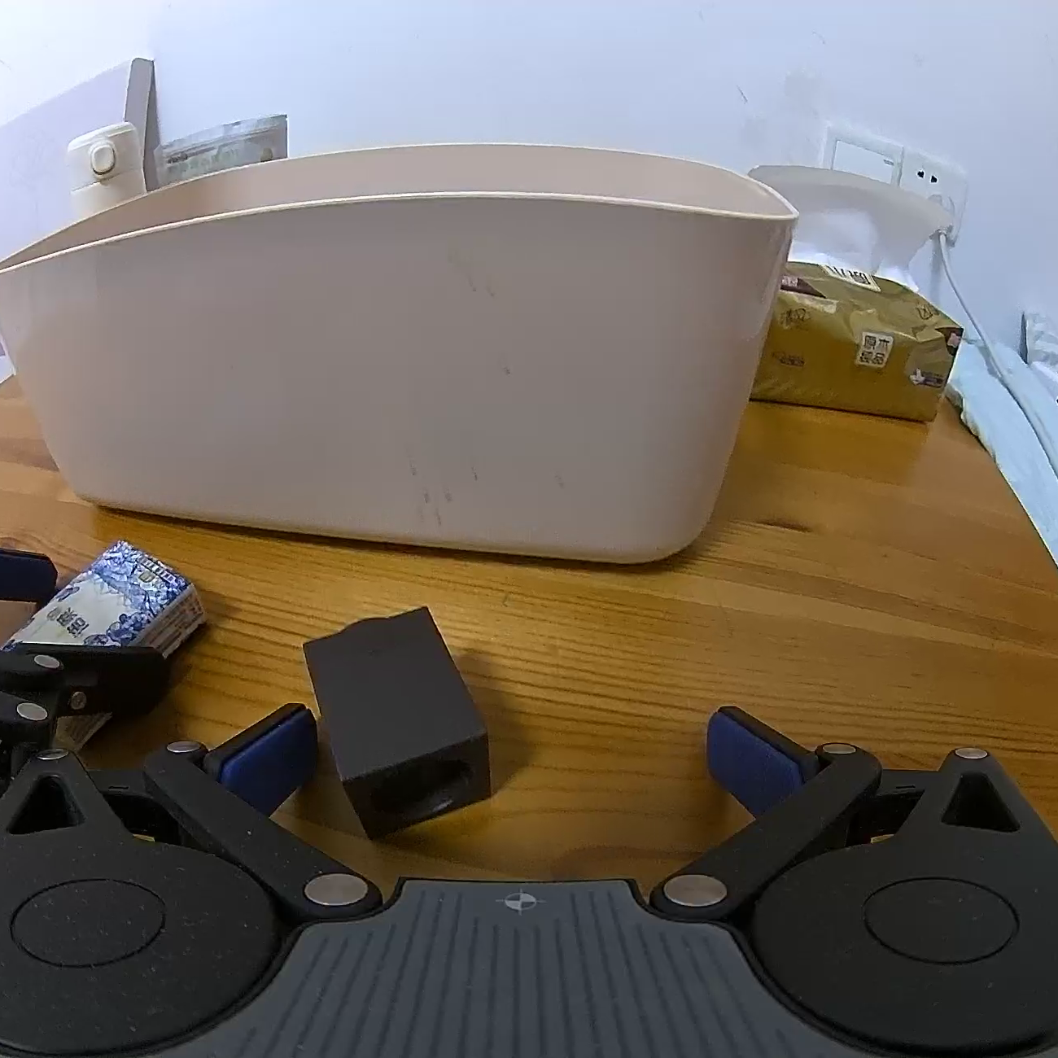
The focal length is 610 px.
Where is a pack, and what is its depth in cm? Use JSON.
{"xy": [111, 607], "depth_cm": 15.6}
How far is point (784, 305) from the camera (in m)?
0.26
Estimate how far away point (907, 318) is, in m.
0.26
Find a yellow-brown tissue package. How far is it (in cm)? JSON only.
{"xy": [859, 343], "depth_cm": 26.5}
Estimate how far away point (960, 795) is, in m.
0.07
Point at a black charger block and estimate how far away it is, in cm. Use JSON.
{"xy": [399, 719], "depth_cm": 12.4}
